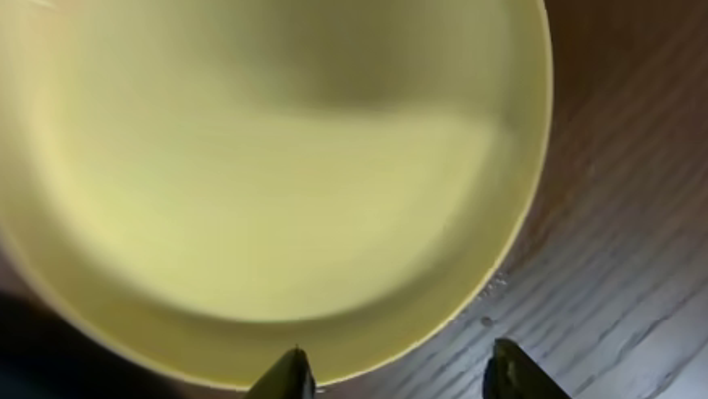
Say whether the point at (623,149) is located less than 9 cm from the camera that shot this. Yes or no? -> no
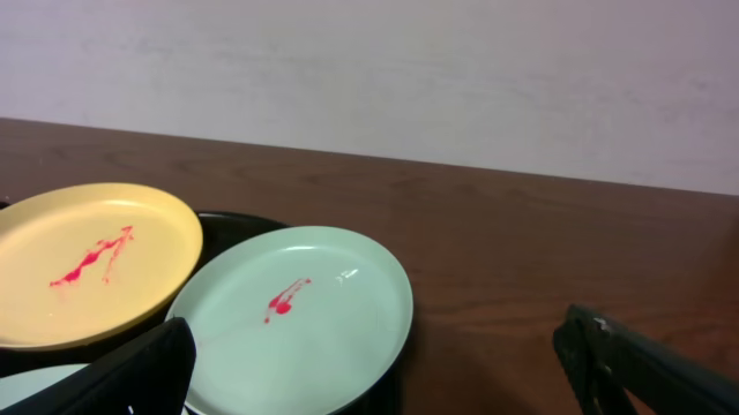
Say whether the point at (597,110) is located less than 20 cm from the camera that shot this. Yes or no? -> no
